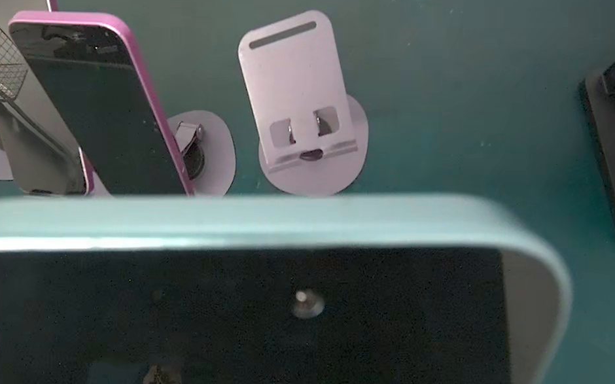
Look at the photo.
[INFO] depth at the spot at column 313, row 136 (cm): 28.5
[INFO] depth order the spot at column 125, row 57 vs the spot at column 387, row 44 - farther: spot at column 387, row 44
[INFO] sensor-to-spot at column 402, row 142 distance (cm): 33.9
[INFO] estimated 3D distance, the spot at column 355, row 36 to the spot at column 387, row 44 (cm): 2.6
